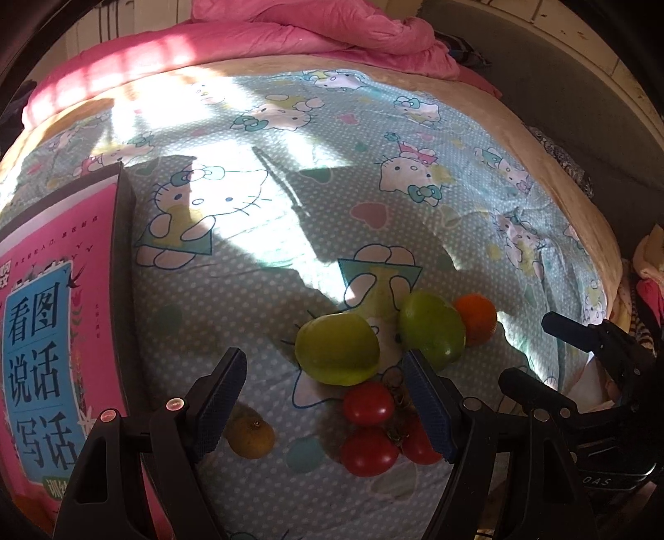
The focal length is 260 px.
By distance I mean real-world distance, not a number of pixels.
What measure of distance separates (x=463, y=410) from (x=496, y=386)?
0.116m

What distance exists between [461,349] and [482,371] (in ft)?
0.133

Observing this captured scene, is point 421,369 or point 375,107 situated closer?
point 421,369

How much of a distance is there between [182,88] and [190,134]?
0.175 meters

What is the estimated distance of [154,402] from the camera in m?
0.109

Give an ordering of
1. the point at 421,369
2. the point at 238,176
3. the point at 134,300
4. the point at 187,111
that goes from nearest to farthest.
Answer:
the point at 421,369, the point at 134,300, the point at 238,176, the point at 187,111

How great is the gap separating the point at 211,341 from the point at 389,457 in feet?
0.379

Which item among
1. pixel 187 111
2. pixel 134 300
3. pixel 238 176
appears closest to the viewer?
pixel 134 300

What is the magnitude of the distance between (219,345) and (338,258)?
0.097 meters

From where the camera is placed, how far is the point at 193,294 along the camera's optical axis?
5.59 inches

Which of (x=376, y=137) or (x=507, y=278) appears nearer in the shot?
(x=507, y=278)

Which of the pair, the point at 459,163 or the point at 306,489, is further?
the point at 459,163

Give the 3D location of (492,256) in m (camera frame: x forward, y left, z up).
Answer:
(0.202, -0.155, 0.027)

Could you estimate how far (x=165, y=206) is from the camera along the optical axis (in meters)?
0.167

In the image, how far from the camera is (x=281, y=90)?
0.293 metres

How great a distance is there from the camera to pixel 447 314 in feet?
0.460

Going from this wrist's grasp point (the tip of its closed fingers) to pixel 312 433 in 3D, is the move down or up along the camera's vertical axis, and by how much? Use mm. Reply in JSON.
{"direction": "down", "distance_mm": 47}

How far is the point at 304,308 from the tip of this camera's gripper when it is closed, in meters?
0.034

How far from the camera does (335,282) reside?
0.167 metres

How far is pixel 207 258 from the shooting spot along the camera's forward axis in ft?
0.507

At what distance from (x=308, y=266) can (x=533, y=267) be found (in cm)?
24.7

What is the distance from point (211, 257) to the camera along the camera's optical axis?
156 millimetres

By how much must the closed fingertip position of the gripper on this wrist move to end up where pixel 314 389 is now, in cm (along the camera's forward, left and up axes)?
(0.5, 0.7, -2.4)

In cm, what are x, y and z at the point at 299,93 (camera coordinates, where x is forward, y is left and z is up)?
(29.5, 4.1, 27.7)

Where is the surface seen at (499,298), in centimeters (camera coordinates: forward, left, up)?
(18.2, -14.6, -1.1)

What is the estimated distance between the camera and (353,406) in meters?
0.121

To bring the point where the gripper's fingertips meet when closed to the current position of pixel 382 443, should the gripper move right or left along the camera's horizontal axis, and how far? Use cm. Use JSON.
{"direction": "right", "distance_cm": 2.8}
